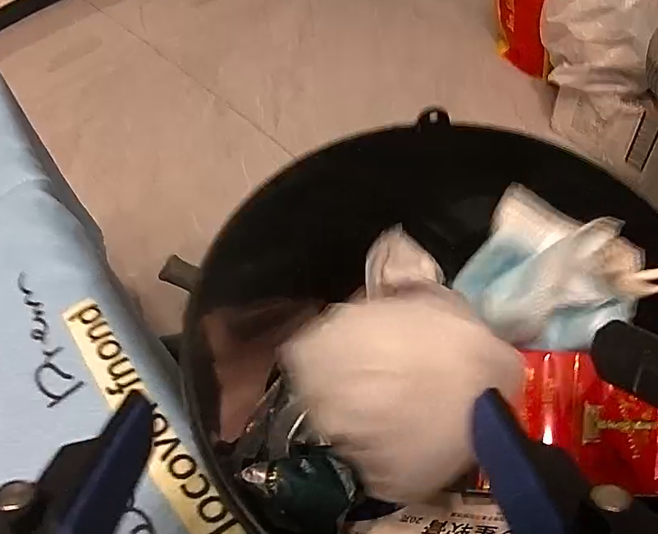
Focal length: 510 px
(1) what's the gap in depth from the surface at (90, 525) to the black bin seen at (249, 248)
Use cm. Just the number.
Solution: 12.9
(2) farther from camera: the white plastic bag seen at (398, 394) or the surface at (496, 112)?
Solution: surface at (496, 112)
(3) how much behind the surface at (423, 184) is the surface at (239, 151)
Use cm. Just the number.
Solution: 63.3
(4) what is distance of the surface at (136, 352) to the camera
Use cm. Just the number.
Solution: 17.6
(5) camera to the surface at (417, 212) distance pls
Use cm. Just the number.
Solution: 25.2
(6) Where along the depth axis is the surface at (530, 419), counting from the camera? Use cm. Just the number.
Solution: 17.2
